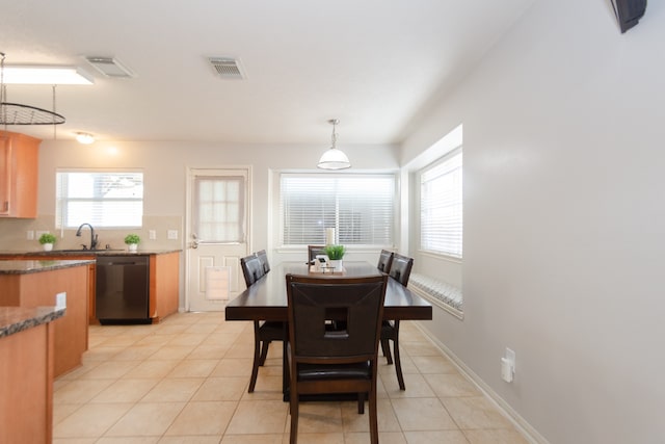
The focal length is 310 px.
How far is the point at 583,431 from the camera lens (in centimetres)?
137

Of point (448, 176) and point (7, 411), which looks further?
point (448, 176)

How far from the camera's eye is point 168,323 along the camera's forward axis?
3.87m

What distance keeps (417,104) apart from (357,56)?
109cm

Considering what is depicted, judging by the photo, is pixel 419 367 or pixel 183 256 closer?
pixel 419 367

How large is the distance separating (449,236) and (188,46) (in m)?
3.02

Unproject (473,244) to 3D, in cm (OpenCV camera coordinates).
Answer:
(110, 18, 239)

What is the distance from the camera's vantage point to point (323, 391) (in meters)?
1.53

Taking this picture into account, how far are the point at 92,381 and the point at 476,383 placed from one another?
2955 mm

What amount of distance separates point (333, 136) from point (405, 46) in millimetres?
1971

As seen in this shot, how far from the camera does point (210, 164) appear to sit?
444 cm

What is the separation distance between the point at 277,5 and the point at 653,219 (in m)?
1.99

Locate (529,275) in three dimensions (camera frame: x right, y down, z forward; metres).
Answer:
(1.12, 0.30, 1.74)

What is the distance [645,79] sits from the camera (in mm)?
1126

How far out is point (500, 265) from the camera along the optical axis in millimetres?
2023

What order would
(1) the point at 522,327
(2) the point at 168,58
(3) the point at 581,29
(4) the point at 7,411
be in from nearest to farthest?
1. (4) the point at 7,411
2. (3) the point at 581,29
3. (1) the point at 522,327
4. (2) the point at 168,58

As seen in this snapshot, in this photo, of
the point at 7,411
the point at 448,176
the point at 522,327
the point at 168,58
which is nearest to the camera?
the point at 7,411

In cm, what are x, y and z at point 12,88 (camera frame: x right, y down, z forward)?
(-285, -119, 274)

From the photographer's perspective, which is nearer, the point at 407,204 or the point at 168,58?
the point at 168,58

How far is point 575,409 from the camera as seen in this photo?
1.41m

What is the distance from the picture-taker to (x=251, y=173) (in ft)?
14.6

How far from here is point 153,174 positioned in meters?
4.40

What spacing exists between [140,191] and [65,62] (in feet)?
7.77
